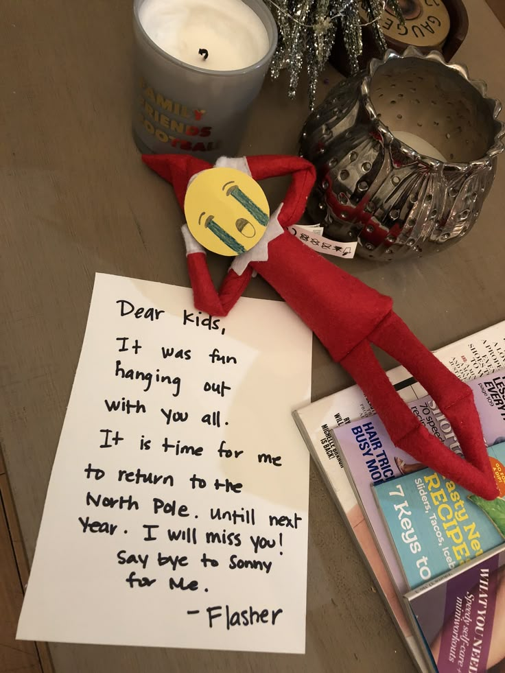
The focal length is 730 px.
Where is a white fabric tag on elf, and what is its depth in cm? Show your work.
Position in the image: (323, 242)
Edge pixels: (287, 228), (354, 254)
Span in the image = sqrt((354 - 287)^2 + (254 - 228)^2) = 72 px
Actual span ≈ 4.7 cm
Depth = focal length * actual span / span in the image = 730 * 4.7 / 72 = 47.7 cm
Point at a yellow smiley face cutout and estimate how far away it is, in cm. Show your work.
Position in the image: (226, 210)
Edge pixels: (202, 171), (250, 249)
Span in the image = sqrt((250 - 202)^2 + (249 - 171)^2) = 92 px
Actual span ≈ 5.5 cm
Depth = focal length * actual span / span in the image = 730 * 5.5 / 92 = 43.6 cm
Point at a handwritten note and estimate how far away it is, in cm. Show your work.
Position in the image: (179, 479)
Edge pixels: (154, 644), (190, 290)
Span in the image = sqrt((190 - 154)^2 + (644 - 290)^2) = 356 px
Actual span ≈ 20.5 cm
Depth = focal length * actual span / span in the image = 730 * 20.5 / 356 = 42.0 cm
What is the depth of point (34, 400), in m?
0.42
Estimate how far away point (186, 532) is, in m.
0.41
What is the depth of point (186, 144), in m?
0.47
